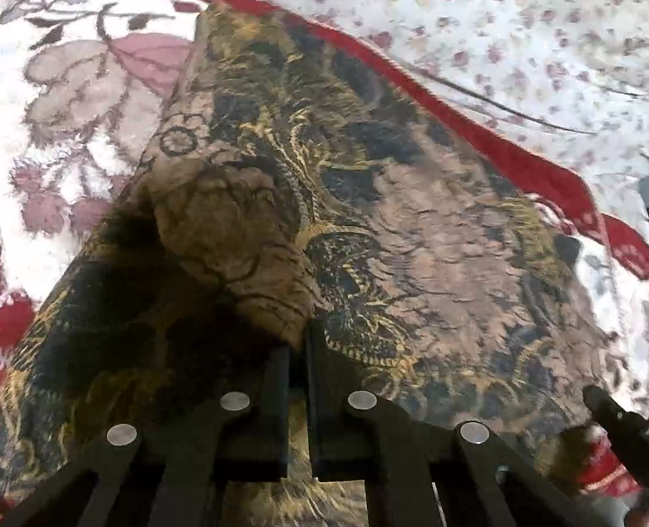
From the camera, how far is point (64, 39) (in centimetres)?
15.3

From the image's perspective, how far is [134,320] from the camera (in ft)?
0.411

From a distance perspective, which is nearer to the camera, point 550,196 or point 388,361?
point 388,361

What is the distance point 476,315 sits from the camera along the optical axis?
210 mm

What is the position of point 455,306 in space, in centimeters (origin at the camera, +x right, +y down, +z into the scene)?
(7.6, 2.5, 20.1)

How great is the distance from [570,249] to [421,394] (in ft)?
1.016

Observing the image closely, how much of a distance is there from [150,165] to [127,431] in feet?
0.319

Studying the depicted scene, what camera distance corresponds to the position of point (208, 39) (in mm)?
160

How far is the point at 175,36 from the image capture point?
209 mm

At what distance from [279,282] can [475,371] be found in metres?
0.131

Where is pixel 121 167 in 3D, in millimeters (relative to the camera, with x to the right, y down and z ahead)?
(-97, -46, 150)

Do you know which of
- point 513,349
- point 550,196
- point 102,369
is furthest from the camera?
point 550,196

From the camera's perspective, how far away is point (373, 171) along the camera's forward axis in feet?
0.660

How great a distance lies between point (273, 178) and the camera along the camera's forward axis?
15.2 cm

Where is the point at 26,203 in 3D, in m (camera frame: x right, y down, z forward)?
(-0.131, -0.025, 0.119)

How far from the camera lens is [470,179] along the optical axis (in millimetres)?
262

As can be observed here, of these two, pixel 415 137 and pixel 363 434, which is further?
pixel 415 137

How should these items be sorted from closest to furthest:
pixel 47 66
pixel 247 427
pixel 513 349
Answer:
pixel 247 427
pixel 47 66
pixel 513 349

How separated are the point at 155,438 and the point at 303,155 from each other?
142 millimetres

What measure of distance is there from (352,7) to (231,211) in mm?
389

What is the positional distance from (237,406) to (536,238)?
322 mm

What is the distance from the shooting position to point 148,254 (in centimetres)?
13.2

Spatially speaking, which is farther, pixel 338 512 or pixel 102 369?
pixel 338 512
